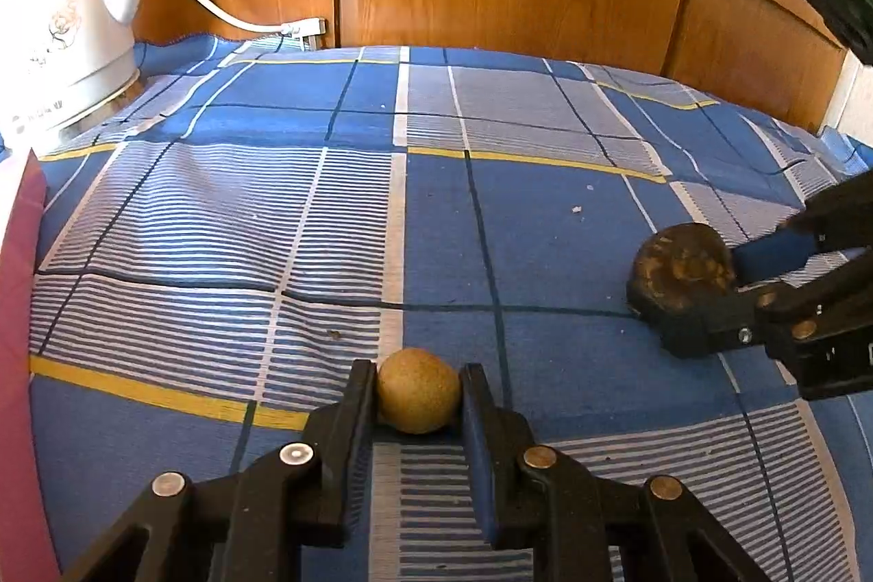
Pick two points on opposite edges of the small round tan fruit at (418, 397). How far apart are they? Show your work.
Actual size: about 2.4 cm
Opposite edges: (418, 348), (418, 435)
Size in pixels = 435 - 348 = 87 px
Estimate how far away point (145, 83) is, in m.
0.306
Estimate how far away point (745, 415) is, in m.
0.114
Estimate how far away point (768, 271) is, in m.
0.127
